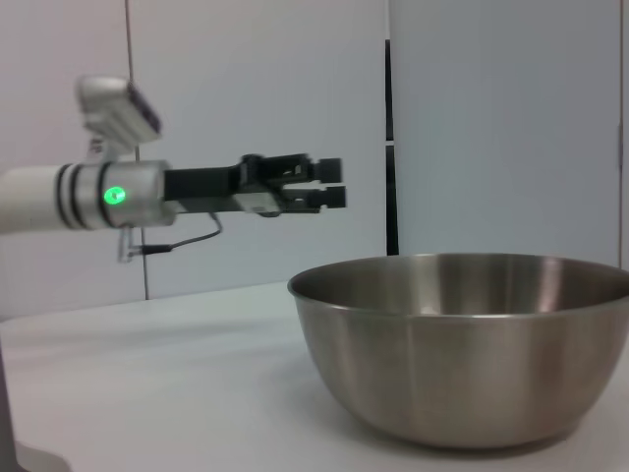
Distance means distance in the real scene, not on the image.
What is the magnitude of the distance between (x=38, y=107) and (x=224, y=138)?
0.239 meters

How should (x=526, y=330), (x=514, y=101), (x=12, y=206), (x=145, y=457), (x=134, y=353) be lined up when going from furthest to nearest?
1. (x=514, y=101)
2. (x=134, y=353)
3. (x=12, y=206)
4. (x=145, y=457)
5. (x=526, y=330)

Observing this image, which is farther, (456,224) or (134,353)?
(456,224)

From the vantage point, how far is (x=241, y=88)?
2.811 feet

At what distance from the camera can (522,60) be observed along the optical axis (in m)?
0.770

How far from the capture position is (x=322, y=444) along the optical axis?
40.1 centimetres

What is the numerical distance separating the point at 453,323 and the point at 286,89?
2.107 ft

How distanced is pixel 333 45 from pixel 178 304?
0.456 metres

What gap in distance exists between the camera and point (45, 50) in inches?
28.76

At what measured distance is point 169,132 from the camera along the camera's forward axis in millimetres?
814

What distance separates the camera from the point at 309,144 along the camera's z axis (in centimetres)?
92.5

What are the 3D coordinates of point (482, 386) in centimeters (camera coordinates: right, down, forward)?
(9.0, 8.4, 33.5)

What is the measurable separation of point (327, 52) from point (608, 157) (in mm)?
439

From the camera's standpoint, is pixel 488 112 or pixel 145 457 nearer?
pixel 145 457

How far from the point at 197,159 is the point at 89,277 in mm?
214

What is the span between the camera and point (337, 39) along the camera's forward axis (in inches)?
36.46

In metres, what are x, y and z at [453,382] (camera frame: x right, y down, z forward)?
(0.075, 0.082, 0.337)

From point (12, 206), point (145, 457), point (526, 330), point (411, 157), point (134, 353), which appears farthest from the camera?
point (411, 157)

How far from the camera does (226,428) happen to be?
432 millimetres

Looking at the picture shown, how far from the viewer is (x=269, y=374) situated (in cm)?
53.6

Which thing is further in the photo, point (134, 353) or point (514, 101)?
point (514, 101)

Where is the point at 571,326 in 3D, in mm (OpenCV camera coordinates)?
(134, 48, 321)

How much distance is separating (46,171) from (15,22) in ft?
0.971
